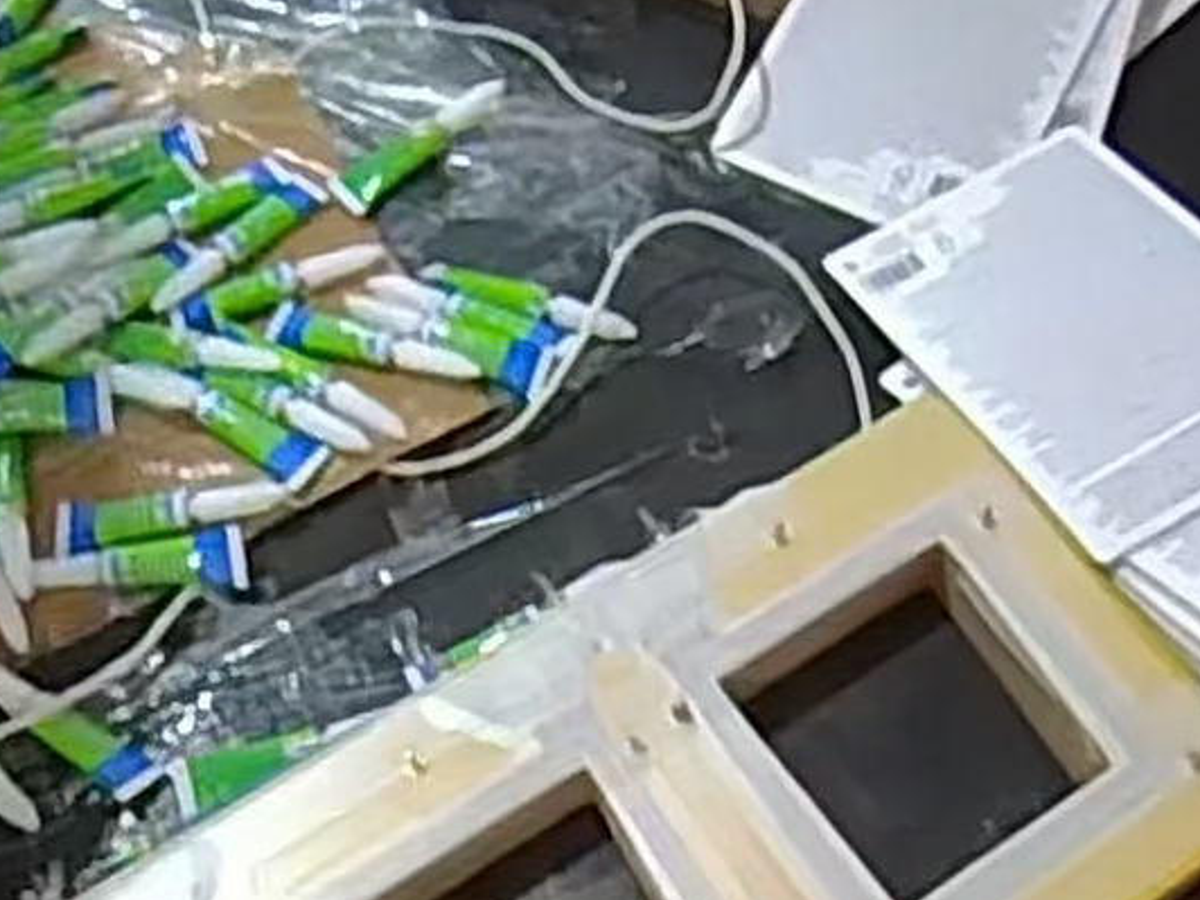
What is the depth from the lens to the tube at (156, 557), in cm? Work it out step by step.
Opposite edges: (39, 562), (248, 561)
Real size parallel to the image plane ≈ 7.1 cm
Size in pixels = sqrt((248 - 39)^2 + (562 - 561)^2) = 209 px
Focal length ≈ 1710 px
Distance = focal length * real size / size in pixels = 1710 * 7.1 / 209 = 58.1 cm
